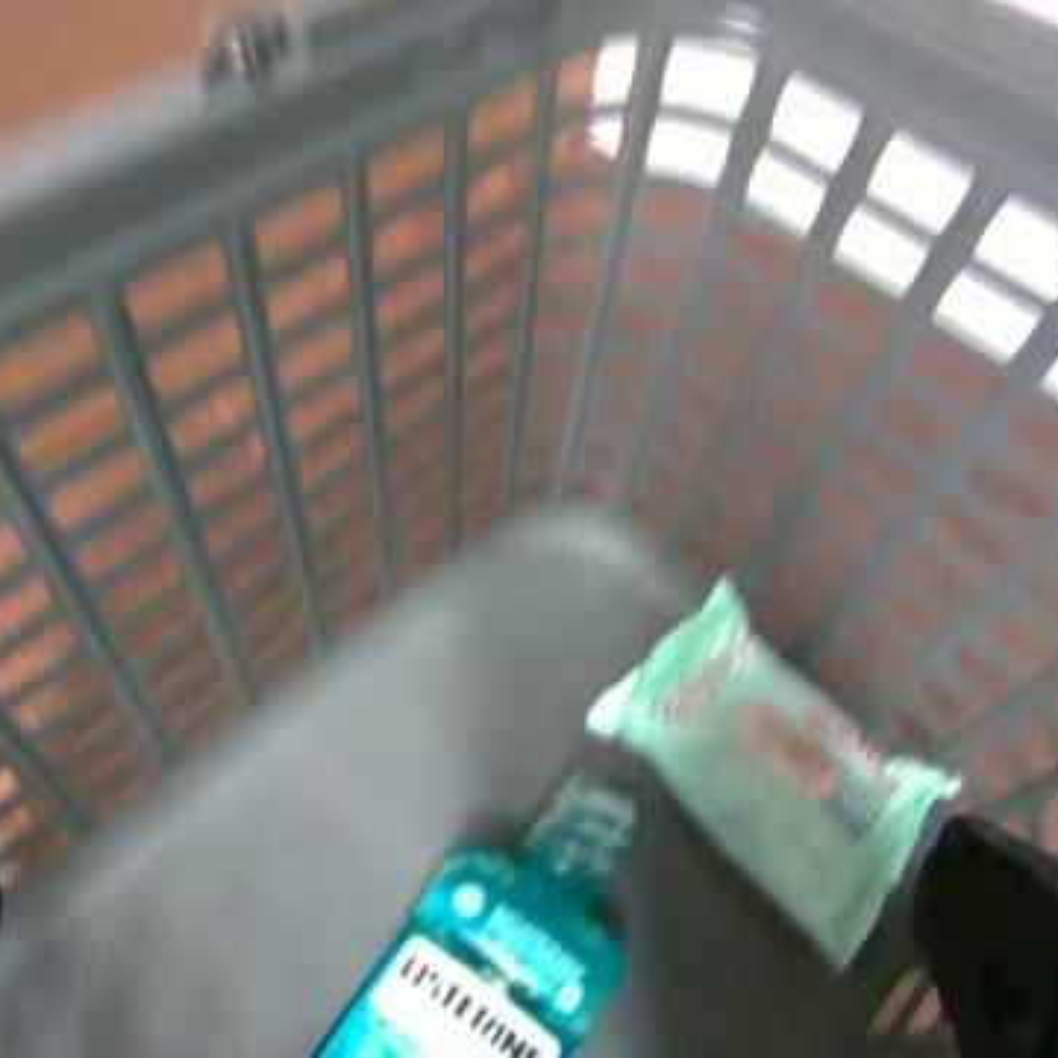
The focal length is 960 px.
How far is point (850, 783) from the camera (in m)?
0.34
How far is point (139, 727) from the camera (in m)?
0.32
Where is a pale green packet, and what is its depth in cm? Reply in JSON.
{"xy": [812, 806], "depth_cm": 34.0}
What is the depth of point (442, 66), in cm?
24.6
